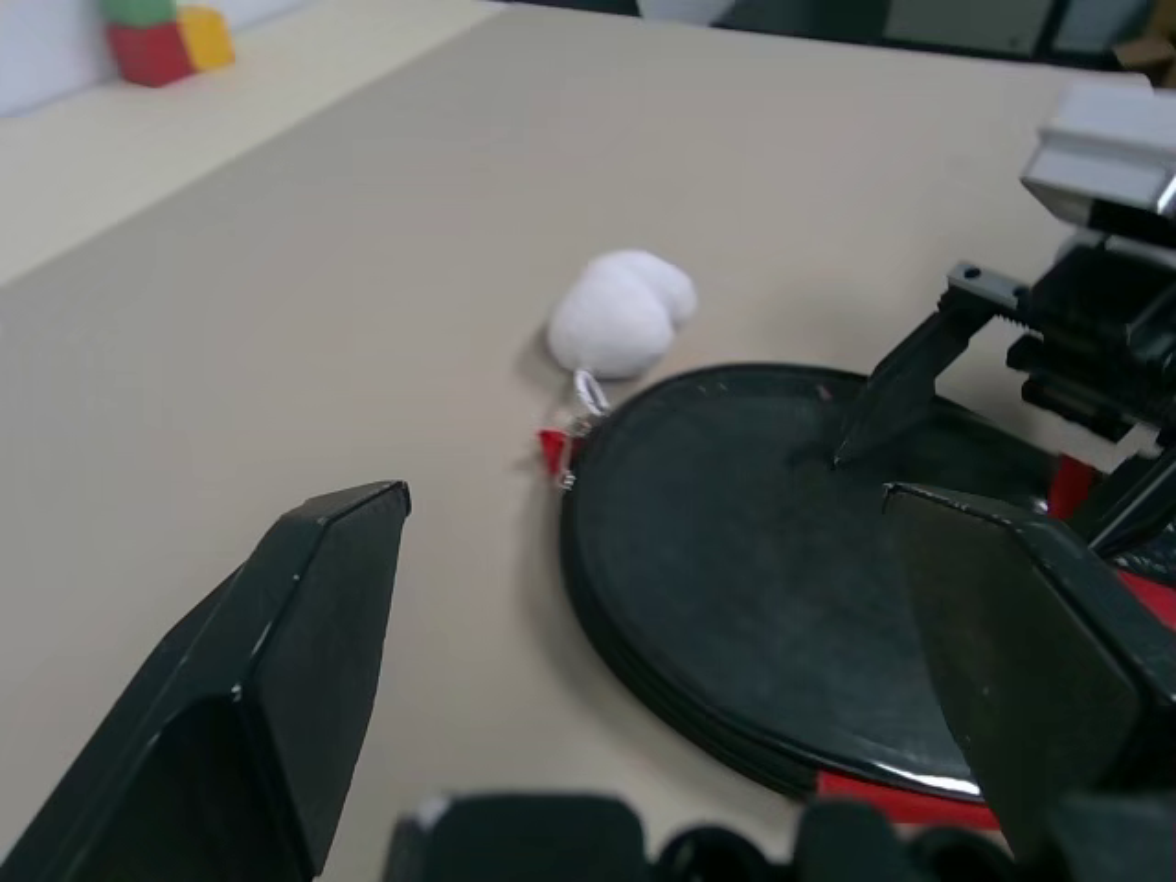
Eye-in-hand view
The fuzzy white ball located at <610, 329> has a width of 46 millimetres.
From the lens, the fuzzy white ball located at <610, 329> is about 295 millimetres away.
